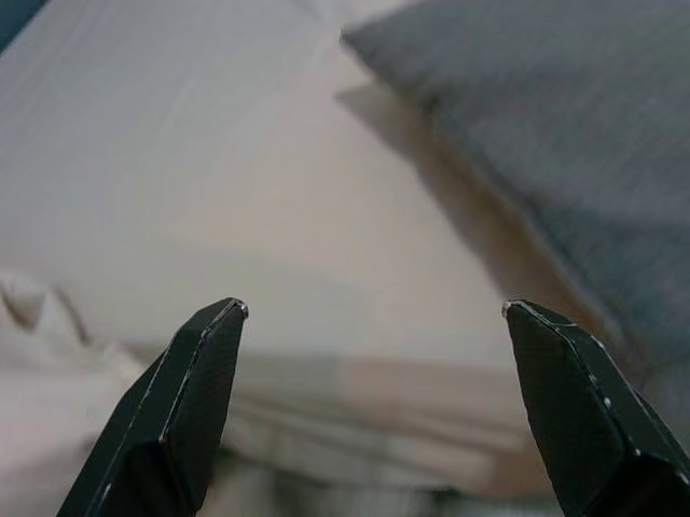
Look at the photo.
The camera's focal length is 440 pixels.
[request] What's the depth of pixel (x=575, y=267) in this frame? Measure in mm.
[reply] Looks like 218 millimeters.
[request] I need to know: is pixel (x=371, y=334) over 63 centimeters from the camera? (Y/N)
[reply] N
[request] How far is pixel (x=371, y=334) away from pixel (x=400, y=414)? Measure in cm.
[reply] The distance is about 5.7 centimeters.
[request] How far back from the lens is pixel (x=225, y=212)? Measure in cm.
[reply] It's 37.0 centimeters away.
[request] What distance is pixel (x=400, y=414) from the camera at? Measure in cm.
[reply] I'd say 29.2 centimeters.
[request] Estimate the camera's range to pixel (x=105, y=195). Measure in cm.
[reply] It's roughly 41.8 centimeters from the lens.
